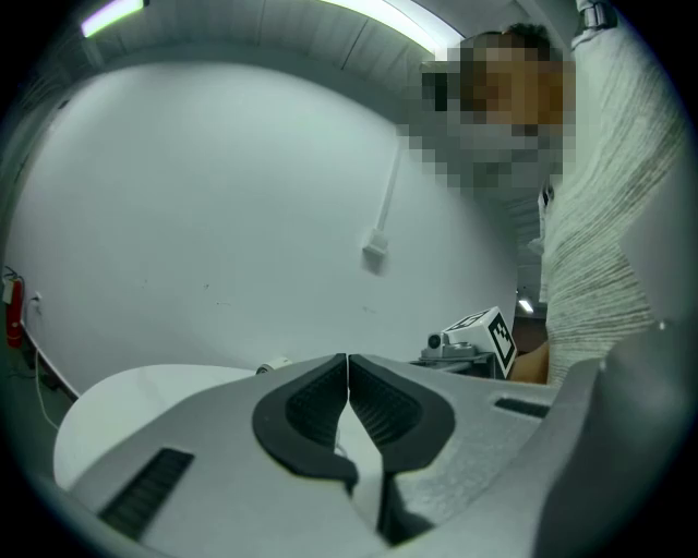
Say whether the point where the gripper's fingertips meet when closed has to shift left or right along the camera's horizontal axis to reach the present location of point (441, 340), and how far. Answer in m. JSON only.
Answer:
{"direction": "right", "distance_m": 0.110}

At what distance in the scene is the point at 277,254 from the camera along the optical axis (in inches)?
20.89

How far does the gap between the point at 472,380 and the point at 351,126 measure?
3.410 feet

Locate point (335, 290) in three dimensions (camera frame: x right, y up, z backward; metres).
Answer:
(-0.046, -0.044, -0.600)

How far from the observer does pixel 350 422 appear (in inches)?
14.15

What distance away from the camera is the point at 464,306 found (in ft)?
3.000

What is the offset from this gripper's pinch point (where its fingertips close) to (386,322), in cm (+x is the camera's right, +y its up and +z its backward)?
(15.7, -13.3, -56.8)

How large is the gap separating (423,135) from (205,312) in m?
1.592

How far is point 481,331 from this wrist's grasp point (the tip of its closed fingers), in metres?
0.150

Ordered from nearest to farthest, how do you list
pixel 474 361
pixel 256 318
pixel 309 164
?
pixel 474 361 → pixel 256 318 → pixel 309 164

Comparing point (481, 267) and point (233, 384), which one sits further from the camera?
point (481, 267)

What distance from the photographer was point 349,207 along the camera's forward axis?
640mm

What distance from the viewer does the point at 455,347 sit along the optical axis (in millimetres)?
164

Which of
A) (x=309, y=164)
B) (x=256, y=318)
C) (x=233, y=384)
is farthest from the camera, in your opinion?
(x=309, y=164)

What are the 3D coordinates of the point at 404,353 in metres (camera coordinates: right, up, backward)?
(0.261, -0.351, -0.705)

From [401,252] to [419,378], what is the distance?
0.712 metres

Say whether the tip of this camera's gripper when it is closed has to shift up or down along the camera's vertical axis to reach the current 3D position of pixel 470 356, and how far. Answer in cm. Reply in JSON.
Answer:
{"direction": "down", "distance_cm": 3.3}

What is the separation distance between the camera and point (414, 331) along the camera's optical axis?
73.7 centimetres

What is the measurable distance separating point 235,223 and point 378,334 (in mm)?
685

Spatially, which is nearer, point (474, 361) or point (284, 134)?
point (474, 361)

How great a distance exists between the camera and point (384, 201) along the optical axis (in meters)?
0.707

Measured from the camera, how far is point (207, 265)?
441 millimetres

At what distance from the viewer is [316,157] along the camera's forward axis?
0.599 metres

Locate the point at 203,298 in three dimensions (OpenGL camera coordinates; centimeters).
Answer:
(-46.6, -6.4, -43.0)

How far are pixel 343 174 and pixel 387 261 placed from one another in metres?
0.421

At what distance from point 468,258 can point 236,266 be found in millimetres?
1277

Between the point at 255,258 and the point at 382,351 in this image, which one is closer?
the point at 255,258
